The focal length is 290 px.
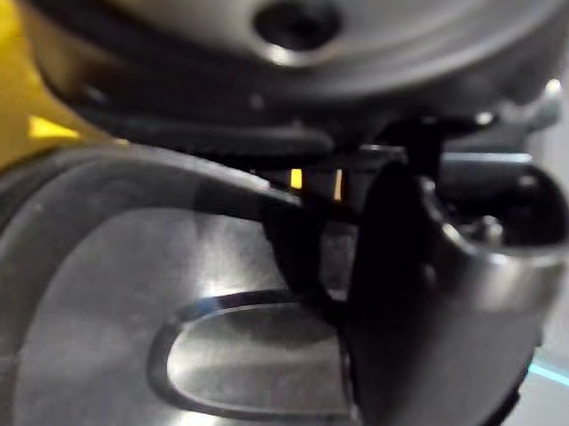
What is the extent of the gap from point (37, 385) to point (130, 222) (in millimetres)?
53

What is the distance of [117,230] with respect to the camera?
0.091 m

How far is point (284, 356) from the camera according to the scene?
0.303 ft

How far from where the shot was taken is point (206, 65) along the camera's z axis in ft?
0.156

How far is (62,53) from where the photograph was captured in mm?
46

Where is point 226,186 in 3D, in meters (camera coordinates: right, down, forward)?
(-0.017, -0.008, 0.085)

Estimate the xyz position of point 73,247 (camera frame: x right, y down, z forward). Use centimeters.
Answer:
(-6.3, 1.0, 8.8)

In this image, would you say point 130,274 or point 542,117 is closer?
point 542,117

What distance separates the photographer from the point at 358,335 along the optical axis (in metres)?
0.064

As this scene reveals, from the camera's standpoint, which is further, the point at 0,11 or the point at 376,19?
the point at 0,11

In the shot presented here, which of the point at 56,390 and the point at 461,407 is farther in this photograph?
the point at 56,390

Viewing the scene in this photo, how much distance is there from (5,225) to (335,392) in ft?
0.330

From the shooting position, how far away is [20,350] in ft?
0.268

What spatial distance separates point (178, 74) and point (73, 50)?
15 mm

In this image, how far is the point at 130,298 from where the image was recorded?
0.094 meters

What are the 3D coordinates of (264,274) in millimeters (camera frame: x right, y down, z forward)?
(-7, 21, 97)

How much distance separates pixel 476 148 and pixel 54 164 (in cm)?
9.4

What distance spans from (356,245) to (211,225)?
50 mm

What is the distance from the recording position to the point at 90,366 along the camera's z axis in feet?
0.293

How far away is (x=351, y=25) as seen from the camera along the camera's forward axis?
1.70 inches

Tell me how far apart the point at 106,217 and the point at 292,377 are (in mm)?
75
